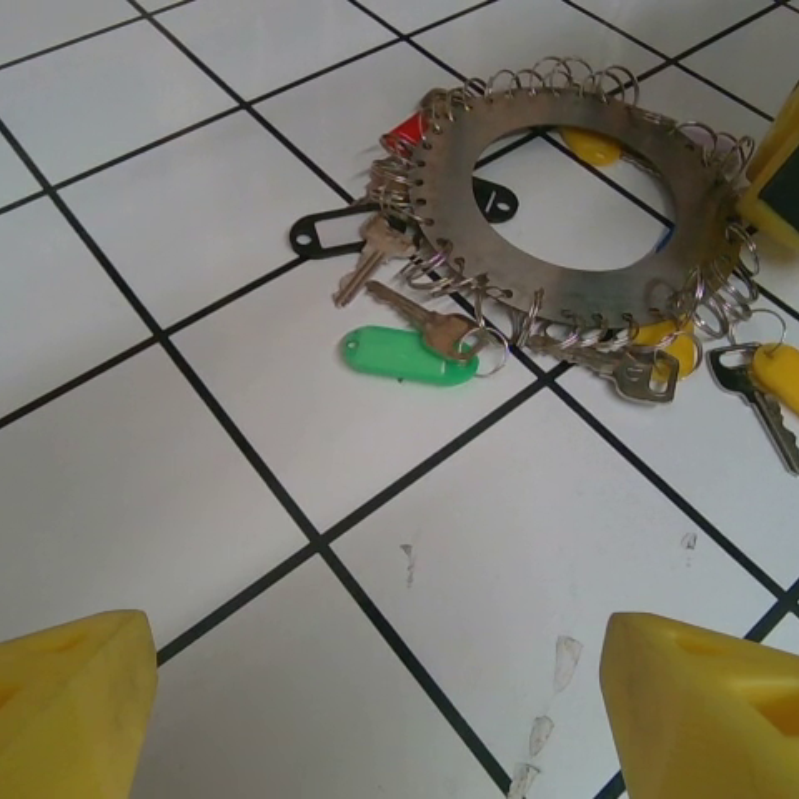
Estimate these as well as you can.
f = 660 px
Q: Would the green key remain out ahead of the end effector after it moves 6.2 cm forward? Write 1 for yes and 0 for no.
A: 1
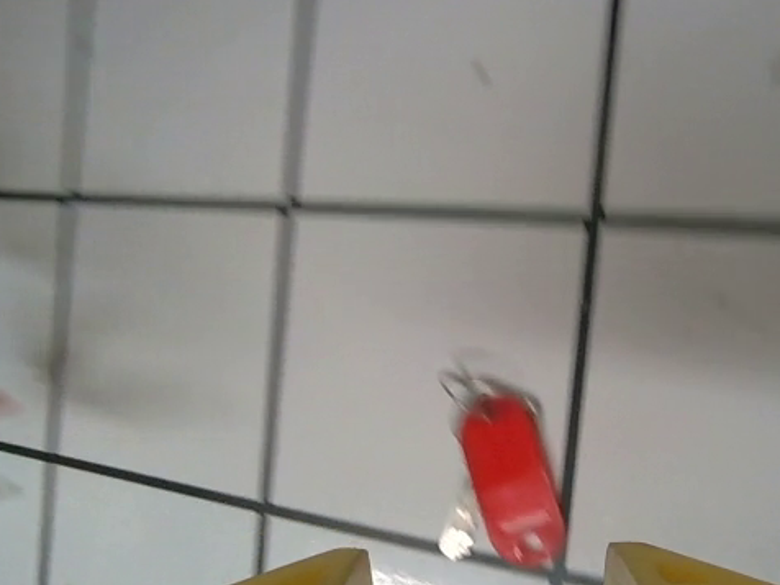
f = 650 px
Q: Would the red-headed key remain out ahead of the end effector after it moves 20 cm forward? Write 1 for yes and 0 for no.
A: 0
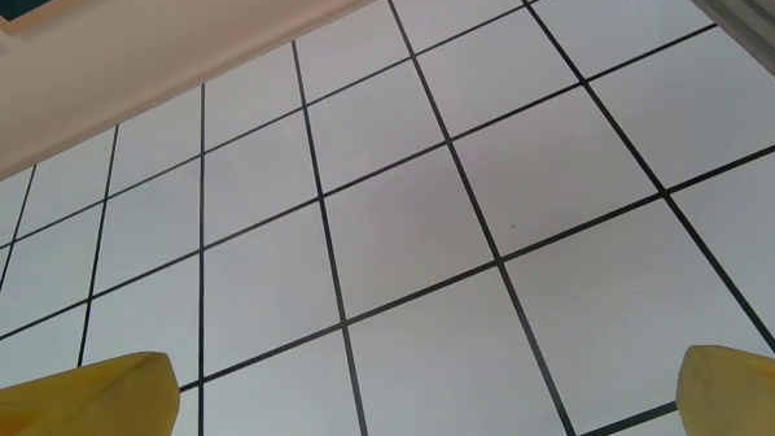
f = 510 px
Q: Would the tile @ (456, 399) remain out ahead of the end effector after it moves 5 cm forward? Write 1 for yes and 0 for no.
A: 1
